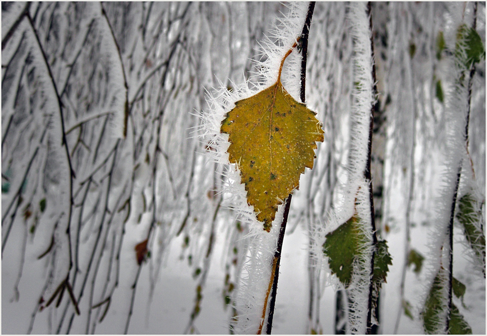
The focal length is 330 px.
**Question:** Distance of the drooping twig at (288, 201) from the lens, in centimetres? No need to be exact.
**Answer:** 10

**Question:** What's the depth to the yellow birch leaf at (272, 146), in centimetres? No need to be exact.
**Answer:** 10

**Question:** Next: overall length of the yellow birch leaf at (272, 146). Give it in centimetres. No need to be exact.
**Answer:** 4

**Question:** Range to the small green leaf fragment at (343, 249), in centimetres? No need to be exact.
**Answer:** 13

